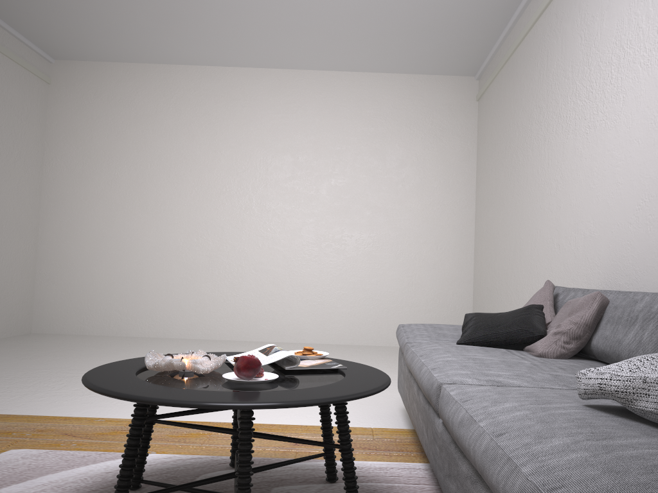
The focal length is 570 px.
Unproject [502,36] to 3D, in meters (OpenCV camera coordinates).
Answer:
(1.47, -2.06, 5.56)

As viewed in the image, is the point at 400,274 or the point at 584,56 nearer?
the point at 584,56

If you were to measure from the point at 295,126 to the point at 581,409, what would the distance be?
5.75 meters

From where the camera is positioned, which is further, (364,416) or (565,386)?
(364,416)

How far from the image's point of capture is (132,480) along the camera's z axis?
6.26ft

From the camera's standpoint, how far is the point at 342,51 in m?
6.16

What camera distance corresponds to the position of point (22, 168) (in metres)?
6.23

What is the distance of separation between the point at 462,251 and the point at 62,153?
15.8 ft

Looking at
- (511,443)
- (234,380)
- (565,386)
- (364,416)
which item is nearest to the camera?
(511,443)

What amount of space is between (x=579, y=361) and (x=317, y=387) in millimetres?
1298

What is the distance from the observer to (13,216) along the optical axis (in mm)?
6110

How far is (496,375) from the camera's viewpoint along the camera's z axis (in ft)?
6.44

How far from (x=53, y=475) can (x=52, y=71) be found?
238 inches

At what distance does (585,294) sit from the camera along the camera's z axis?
2755 millimetres

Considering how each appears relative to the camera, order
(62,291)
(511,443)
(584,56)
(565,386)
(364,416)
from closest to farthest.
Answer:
(511,443) → (565,386) → (364,416) → (584,56) → (62,291)

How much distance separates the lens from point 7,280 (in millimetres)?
6038

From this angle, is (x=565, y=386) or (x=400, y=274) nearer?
(x=565, y=386)

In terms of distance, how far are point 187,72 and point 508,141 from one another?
12.6 ft

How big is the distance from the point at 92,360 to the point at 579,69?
14.3ft

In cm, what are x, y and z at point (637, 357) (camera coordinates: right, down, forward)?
(69, 27, 138)

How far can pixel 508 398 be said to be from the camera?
153 cm

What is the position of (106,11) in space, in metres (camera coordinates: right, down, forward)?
(-2.33, -2.24, 5.41)

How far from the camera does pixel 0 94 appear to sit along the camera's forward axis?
19.0 feet
